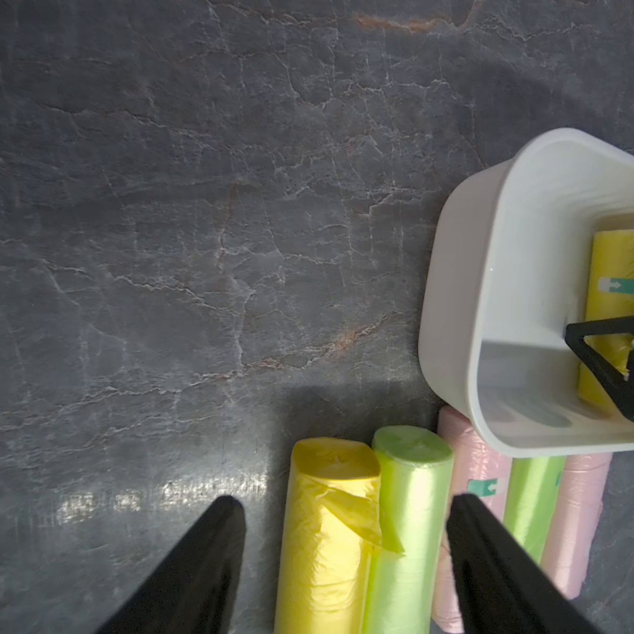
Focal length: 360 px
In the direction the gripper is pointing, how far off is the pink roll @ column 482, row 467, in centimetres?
Around 9.4 centimetres to go.
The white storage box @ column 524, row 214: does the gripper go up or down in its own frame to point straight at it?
Move the gripper up.
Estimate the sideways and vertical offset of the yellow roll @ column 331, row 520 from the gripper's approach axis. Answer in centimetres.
It's 0.4 centimetres to the left and 8.0 centimetres down in the gripper's frame.
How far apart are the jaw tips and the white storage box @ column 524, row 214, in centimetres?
That's about 24.1 centimetres.
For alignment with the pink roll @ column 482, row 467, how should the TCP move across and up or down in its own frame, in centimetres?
Aligning the claw with the pink roll @ column 482, row 467 in the gripper's frame takes 8.8 centimetres to the right and 9.2 centimetres down.
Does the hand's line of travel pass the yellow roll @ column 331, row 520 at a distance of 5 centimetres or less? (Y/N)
N
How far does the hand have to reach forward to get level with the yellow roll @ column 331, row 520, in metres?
Looks like 0.054 metres.
